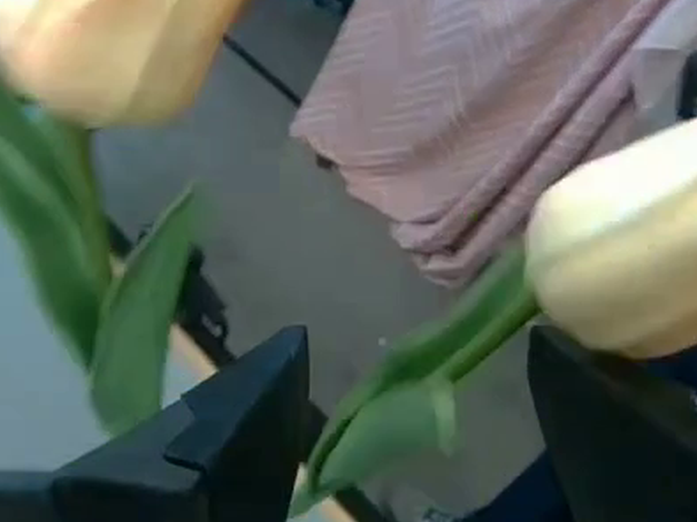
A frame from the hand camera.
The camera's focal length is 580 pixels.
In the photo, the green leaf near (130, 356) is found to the left of the gripper.
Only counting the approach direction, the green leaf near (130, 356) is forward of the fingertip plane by 3.1 cm.
